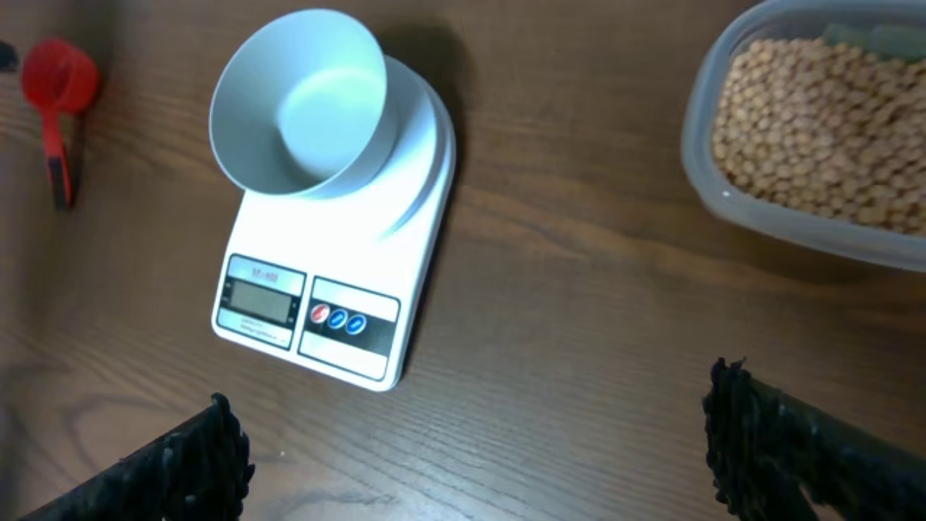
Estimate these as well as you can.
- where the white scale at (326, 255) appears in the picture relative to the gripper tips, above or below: above
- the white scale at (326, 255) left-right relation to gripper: left
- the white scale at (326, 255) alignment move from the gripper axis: left: 9.2 cm and down: 6.0 cm
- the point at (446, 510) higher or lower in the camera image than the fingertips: lower
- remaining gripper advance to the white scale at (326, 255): 21.9 cm
